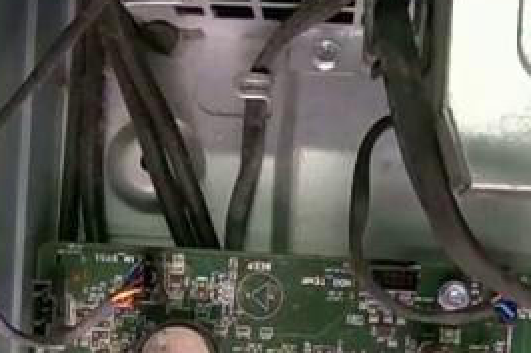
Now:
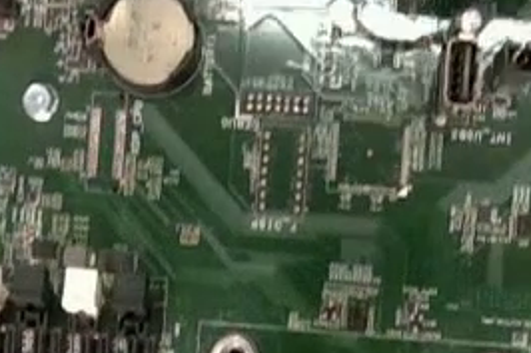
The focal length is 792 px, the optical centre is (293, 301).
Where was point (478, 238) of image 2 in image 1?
out of view
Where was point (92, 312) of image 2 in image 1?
out of view
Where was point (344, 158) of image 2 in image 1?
out of view
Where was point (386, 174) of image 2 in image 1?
out of view
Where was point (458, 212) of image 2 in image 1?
out of view
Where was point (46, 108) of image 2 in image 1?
out of view
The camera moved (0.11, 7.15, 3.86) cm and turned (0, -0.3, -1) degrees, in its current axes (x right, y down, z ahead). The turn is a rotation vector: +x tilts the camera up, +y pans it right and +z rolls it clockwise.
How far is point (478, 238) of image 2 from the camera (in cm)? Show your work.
Match in image 1: out of view, so can't triangulate
Depth by eye: about 16.9 cm
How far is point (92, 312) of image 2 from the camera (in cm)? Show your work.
Match in image 1: out of view, so can't triangulate
Depth by eye: about 15.6 cm
